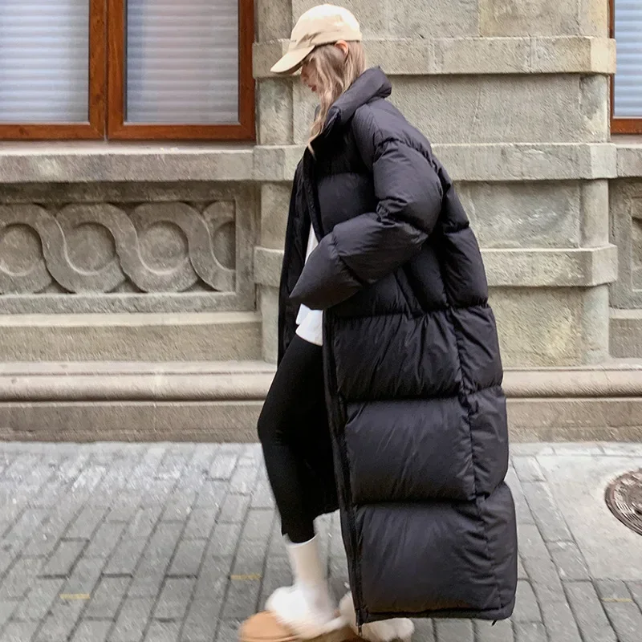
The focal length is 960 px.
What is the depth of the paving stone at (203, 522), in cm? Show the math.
Opposite edges: (186, 523), (215, 523)
Real span: about 13.2 cm
Span in the image = 215 - 186 = 29 px
Depth = focal length * real span / span in the image = 960 * 13.2 / 29 = 437.0 cm
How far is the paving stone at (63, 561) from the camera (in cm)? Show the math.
Opposite edges: (39, 576), (87, 540)
Real span: about 24.5 cm
Span in the image = sqrt((87 - 39)^2 + (576 - 540)^2) = 60 px
Depth = focal length * real span / span in the image = 960 * 24.5 / 60 = 392.0 cm
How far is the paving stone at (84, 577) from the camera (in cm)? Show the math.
Opposite edges: (92, 557), (71, 599)
Real span: about 18.3 cm
Span in the image = sqrt((92 - 71)^2 + (599 - 557)^2) = 47 px
Depth = focal length * real span / span in the image = 960 * 18.3 / 47 = 373.8 cm
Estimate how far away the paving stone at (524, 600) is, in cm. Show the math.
Opposite edges: (526, 580), (526, 621)
Real span: about 14.9 cm
Span in the image = 621 - 580 = 41 px
Depth = focal length * real span / span in the image = 960 * 14.9 / 41 = 348.9 cm
